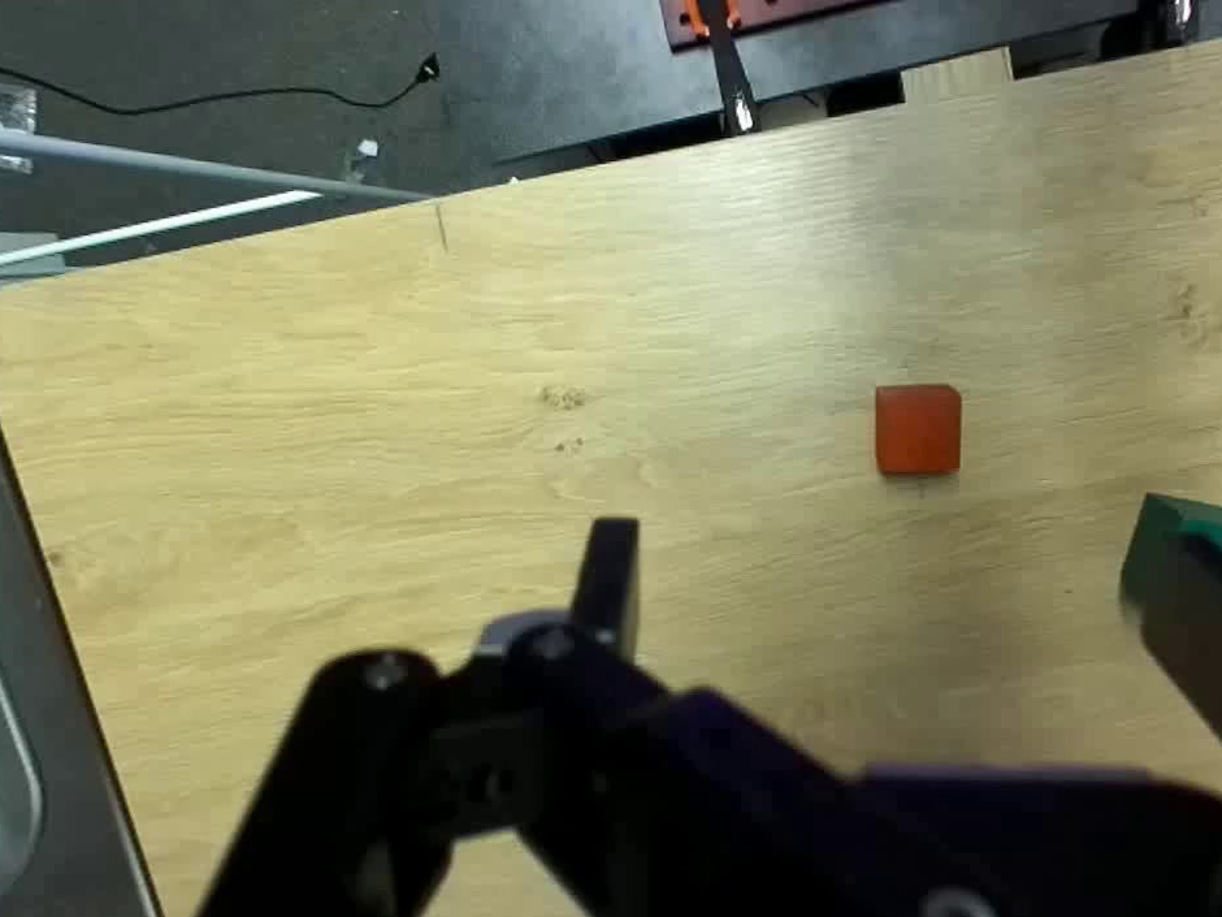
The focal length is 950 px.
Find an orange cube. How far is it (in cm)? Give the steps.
Location: (917, 411)
Edge pixels: (918, 385), (918, 474)
Size in the image = 474 − 385 = 89 px
Real size ≈ 4.8 cm
Depth = focal length × real size ÷ size in the image = 950 × 4.8 ÷ 89 = 51.2 cm
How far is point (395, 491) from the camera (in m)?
0.546
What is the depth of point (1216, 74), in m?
0.466
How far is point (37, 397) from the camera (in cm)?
55.3
